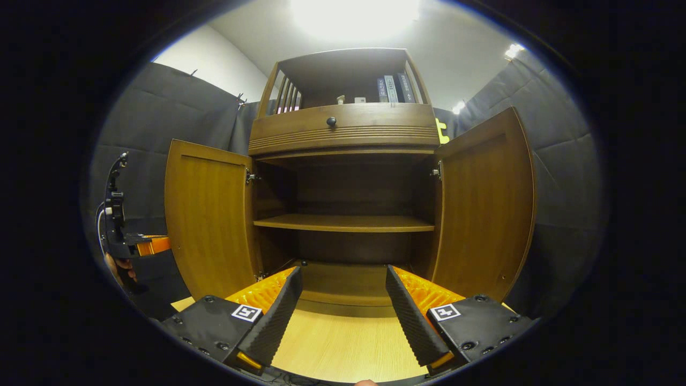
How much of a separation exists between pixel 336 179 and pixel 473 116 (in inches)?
48.03

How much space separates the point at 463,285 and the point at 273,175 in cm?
70.3

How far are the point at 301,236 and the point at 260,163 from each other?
499 millimetres

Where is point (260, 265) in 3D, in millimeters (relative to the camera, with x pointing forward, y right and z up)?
(518, -297, -276)

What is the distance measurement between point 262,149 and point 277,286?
471mm

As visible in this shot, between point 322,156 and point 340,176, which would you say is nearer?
point 322,156

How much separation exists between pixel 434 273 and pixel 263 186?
624 millimetres

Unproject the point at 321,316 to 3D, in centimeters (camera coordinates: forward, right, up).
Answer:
(46.8, -8.1, -47.7)

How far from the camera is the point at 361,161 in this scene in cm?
58.2

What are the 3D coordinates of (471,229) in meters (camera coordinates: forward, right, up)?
(0.253, 0.238, -0.069)

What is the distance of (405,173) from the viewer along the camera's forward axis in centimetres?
75.4

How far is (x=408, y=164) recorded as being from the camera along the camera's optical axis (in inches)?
24.86

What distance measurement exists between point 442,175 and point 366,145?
212 millimetres

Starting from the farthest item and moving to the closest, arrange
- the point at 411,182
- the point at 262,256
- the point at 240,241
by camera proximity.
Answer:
the point at 411,182 → the point at 262,256 → the point at 240,241

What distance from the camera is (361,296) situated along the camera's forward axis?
1.618ft

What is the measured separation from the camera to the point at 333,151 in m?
0.440

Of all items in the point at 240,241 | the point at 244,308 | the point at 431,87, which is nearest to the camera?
the point at 244,308

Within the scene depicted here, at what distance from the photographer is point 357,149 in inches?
16.98

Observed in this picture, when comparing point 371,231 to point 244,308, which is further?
point 371,231

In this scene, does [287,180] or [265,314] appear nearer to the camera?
[265,314]

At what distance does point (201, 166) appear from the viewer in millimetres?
304

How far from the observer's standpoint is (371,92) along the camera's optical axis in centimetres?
79.0

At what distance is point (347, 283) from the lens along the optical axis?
23.58 inches
